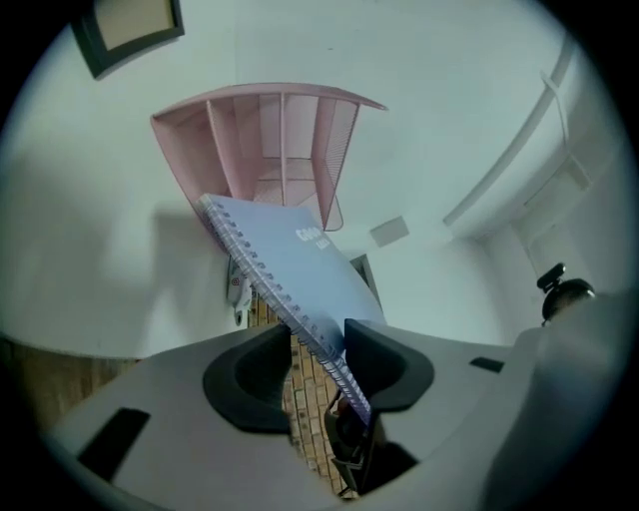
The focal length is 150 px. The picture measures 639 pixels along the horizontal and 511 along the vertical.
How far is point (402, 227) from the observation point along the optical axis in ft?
2.79

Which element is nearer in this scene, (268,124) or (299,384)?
(268,124)

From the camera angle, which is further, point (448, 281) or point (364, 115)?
point (448, 281)

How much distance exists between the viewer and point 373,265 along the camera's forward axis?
90.3 cm

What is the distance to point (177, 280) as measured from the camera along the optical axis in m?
0.18

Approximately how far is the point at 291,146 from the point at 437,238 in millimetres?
1090

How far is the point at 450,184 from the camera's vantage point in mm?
663

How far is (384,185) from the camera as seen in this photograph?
660 mm

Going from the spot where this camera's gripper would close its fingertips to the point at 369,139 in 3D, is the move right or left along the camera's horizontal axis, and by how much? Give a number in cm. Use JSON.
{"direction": "right", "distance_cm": 18.6}

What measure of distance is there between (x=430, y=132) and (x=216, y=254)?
33.30 inches

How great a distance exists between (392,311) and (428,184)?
0.74 metres

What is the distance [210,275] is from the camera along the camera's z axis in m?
0.28

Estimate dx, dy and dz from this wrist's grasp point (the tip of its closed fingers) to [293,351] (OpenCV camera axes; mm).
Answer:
(-139, 493, 626)

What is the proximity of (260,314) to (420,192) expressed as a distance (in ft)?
3.76

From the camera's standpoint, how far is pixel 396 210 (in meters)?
0.83

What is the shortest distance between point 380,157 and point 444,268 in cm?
101.1

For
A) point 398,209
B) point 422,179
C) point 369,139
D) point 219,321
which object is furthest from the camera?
point 398,209

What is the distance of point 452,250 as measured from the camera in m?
1.09

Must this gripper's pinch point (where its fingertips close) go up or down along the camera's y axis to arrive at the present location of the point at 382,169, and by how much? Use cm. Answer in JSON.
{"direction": "up", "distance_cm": 41.8}

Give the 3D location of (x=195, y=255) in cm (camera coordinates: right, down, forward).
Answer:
(-22.3, 0.4, 23.3)

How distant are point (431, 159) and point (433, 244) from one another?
26.65 inches

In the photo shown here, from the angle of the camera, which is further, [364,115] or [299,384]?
[299,384]

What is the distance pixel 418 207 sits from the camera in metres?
0.83

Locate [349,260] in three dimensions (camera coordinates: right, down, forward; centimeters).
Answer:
(22.5, 5.7, 101.4)

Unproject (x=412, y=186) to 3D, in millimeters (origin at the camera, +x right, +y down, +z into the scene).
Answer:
(500, -348, 674)

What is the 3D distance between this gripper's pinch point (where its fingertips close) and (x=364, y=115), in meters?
0.60

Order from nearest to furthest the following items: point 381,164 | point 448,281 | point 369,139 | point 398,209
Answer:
point 369,139 < point 381,164 < point 398,209 < point 448,281
